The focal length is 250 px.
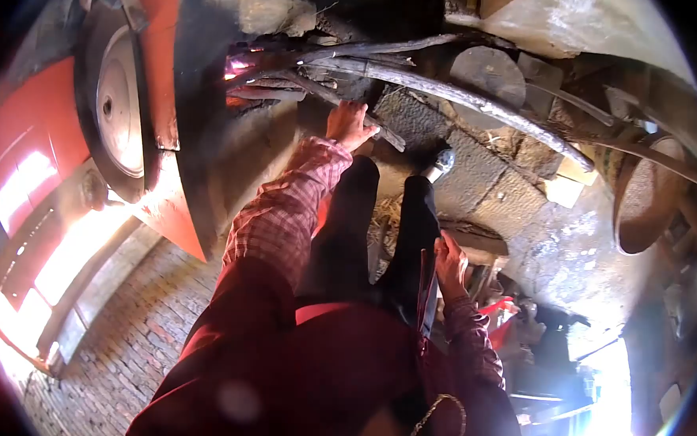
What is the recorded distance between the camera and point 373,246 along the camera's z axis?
116.3cm

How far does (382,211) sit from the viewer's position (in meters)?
1.13

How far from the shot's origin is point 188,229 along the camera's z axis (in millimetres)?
519

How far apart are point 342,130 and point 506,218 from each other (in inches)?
36.55

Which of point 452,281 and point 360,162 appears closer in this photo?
point 452,281

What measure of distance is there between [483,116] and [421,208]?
0.34 meters

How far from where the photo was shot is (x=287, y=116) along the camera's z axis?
2.594 ft

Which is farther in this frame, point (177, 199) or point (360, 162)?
point (360, 162)

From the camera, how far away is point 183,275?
1.16 metres

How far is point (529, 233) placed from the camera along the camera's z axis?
961mm

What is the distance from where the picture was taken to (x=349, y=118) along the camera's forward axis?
42.0 centimetres

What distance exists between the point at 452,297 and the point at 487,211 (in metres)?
0.71

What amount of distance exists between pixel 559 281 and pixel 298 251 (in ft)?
5.08

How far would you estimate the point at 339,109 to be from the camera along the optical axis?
0.45m

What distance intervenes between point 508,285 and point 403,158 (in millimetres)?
951

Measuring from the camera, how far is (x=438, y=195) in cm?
102.0

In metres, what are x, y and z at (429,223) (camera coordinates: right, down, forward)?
(0.238, 0.015, 0.692)

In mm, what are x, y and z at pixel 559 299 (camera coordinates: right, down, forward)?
(1351, 513, 1061)

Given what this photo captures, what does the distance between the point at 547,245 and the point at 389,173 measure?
952 mm

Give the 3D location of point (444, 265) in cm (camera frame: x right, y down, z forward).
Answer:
(19.7, 9.6, 46.8)
